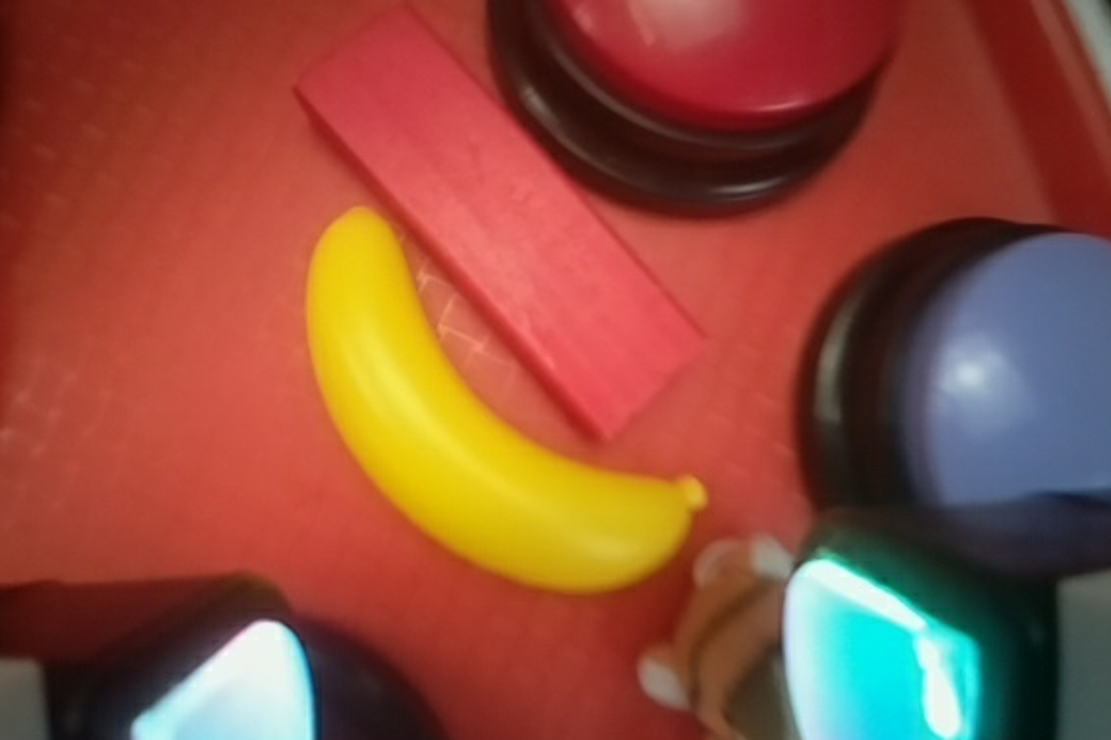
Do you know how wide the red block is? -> Best guess: 1.1 inches.
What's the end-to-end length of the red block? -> I'd put the red block at 3.6 inches.
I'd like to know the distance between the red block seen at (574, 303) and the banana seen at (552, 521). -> They're about 1.6 inches apart.
